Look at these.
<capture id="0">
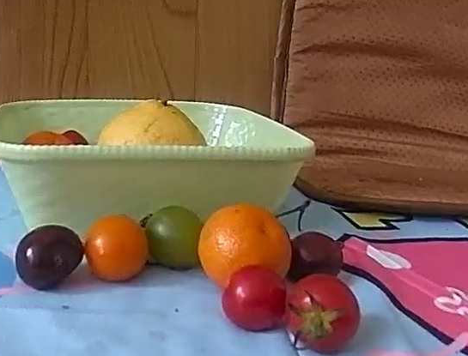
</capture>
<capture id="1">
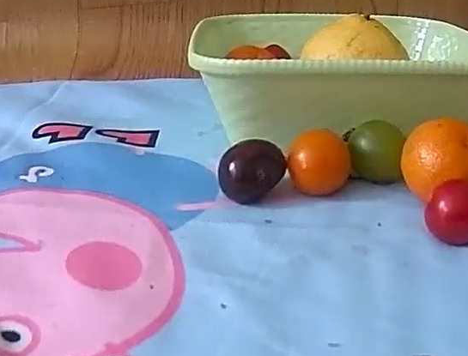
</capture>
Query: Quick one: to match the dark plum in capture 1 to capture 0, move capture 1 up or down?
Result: down
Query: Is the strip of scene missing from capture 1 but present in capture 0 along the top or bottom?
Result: top
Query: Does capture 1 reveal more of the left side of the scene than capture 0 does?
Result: yes
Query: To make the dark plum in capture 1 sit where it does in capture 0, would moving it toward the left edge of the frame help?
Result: yes
